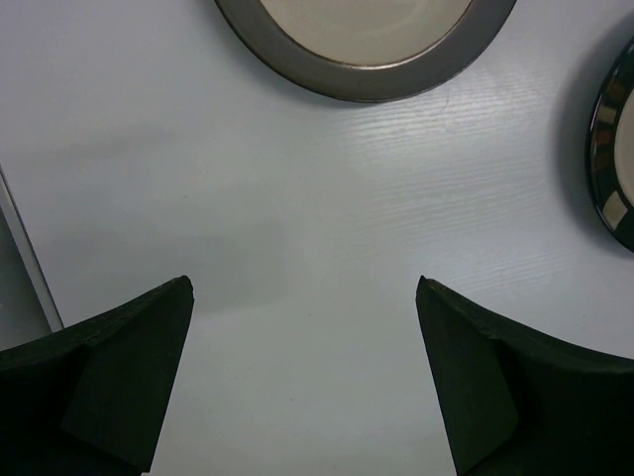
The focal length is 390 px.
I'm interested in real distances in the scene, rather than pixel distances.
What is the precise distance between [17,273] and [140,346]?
0.28 metres

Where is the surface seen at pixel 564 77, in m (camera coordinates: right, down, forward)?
(0.196, -0.129, 0.309)

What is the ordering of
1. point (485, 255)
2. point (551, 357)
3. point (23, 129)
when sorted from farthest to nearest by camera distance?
point (485, 255) > point (23, 129) > point (551, 357)

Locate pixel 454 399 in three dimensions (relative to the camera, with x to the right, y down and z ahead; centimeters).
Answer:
(3.8, 4.6, 11.1)

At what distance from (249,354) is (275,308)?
0.160 feet

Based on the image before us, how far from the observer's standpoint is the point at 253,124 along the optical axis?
296 mm

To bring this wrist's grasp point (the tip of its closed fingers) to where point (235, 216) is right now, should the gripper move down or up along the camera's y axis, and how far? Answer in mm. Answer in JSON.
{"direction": "up", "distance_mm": 36}

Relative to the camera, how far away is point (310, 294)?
0.33 m

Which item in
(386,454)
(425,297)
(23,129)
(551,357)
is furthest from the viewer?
(386,454)

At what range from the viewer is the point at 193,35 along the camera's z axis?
277mm

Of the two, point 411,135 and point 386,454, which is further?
point 386,454

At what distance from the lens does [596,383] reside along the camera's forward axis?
0.05 m

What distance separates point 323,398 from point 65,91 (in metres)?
0.33

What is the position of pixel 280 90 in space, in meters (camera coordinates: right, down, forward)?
(-0.030, -0.111, 0.292)

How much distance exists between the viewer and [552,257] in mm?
347

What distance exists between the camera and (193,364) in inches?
13.26

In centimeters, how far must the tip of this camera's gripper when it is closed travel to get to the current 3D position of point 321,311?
19.5

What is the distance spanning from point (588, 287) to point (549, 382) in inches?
14.29

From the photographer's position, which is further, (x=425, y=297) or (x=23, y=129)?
(x=23, y=129)

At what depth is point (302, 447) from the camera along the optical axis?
372 mm

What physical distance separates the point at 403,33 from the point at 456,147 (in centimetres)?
9.6

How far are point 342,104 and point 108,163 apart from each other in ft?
0.60

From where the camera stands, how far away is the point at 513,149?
1.049 feet

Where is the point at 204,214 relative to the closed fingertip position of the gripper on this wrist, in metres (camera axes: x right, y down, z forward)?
(-0.086, -0.037, 0.159)

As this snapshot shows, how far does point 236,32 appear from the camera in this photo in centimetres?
25.5

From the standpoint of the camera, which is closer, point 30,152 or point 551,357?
point 551,357

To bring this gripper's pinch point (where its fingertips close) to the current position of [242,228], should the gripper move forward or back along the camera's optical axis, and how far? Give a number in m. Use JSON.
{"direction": "forward", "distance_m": 0.164}
